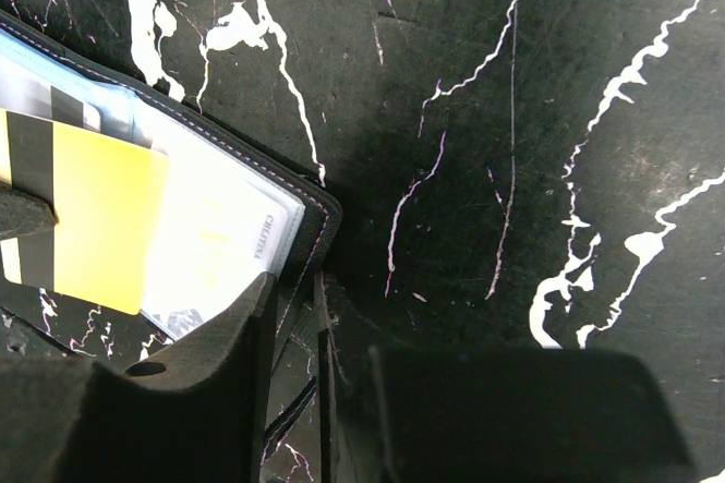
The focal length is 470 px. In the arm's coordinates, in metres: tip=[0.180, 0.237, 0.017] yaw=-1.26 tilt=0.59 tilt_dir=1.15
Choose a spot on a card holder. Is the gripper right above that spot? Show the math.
Card holder: pixel (135, 109)
Where the gripper would land: (295, 280)
Offset right in the image ~ -0.054 m
Offset up in the image ~ 0.049 m
Image right, in the arm's axes = (cos(yaw), sin(yaw)) = (cos(-1.26), sin(-1.26)) = (0.306, -0.952)
Image up, in the arm's axes = (-sin(yaw), cos(yaw)) = (0.952, 0.306)
Move = offset right * image right + offset up * image up = -0.054 * (0.306, -0.952) + 0.049 * (0.952, 0.306) = (0.030, 0.066) m
New position = tip + move = (0.180, 0.237) + (0.030, 0.066) = (0.210, 0.303) m
Distance to move = sqrt(0.030**2 + 0.066**2) = 0.072 m
Lined up (within 0.02 m)? 0.072 >= 0.02, so no
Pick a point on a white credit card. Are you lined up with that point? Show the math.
White credit card: pixel (222, 220)
Where the gripper would land: (295, 280)
Offset right in the image ~ -0.025 m
Offset up in the image ~ 0.016 m
Image right, in the arm's axes = (cos(yaw), sin(yaw)) = (cos(-1.26), sin(-1.26)) = (0.306, -0.952)
Image up, in the arm's axes = (-sin(yaw), cos(yaw)) = (0.952, 0.306)
Move = offset right * image right + offset up * image up = -0.025 * (0.306, -0.952) + 0.016 * (0.952, 0.306) = (0.008, 0.029) m
New position = tip + move = (0.180, 0.237) + (0.008, 0.029) = (0.188, 0.266) m
Distance to move = sqrt(0.008**2 + 0.029**2) = 0.030 m
Lined up (within 0.02 m)? 0.030 >= 0.02, so no
